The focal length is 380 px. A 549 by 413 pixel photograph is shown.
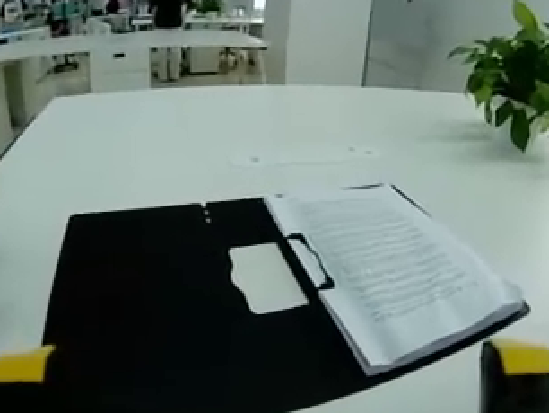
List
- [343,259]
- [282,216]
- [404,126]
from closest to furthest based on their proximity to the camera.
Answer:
[343,259], [282,216], [404,126]

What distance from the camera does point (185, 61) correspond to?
460.7 centimetres

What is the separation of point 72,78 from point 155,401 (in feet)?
16.479

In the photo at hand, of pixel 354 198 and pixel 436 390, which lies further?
pixel 354 198

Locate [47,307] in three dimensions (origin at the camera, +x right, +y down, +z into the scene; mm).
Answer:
(-223, 104, 316)

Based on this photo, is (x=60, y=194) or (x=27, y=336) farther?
(x=60, y=194)

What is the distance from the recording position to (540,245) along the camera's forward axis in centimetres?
45.8

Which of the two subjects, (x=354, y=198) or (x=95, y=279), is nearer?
(x=95, y=279)

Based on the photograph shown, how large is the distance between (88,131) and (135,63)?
1.639m

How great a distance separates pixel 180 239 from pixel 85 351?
18.6 centimetres

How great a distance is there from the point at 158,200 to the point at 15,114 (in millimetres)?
3032

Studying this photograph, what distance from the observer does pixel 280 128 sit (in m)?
0.807

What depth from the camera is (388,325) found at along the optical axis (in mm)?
323

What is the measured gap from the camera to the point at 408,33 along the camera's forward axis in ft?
10.121

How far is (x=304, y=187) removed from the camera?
569mm

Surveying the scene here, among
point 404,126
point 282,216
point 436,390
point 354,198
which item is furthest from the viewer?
point 404,126

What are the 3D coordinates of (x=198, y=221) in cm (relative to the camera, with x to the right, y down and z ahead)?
(-9.7, 2.0, 47.4)

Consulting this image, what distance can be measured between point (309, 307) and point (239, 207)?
199 millimetres

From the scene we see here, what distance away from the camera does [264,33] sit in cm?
305.4

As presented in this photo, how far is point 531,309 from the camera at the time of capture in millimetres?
348

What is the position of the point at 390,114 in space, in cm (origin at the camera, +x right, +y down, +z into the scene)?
(32.4, -25.4, 99.6)

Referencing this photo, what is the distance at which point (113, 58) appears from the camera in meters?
2.074

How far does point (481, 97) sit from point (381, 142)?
320 millimetres
